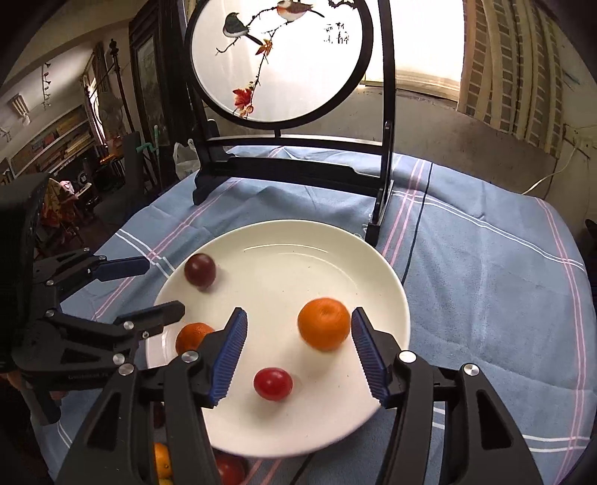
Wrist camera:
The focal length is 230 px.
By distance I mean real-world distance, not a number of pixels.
Prompt: Say how far the spot at pixel [202, 305] is from the spot at pixel [476, 322]. No need to be exact.
Response: approx. 0.31 metres

Prompt: which of the spot at pixel [139, 357] and the spot at pixel [107, 219] does the camera see from farther away
Response: the spot at pixel [107, 219]

Prompt: Please tell me the depth of the spot at pixel [476, 322] as seen from the camera. No need to be exact.
Response: approx. 0.19 metres

Prompt: What's the camera depth reading for the spot at pixel [202, 305]? No need to be exact.
Response: approx. 0.24 metres

Prompt: In this picture, how far from the camera is the spot at pixel [400, 123]? No need to be exact.
Response: approx. 0.77 metres

Prompt: Give me the depth of the spot at pixel [482, 216]. No need to be exact.
Response: approx. 0.30 metres

Prompt: Depth to the spot at pixel [356, 378], please. No need to be exact.
Response: approx. 0.17 metres

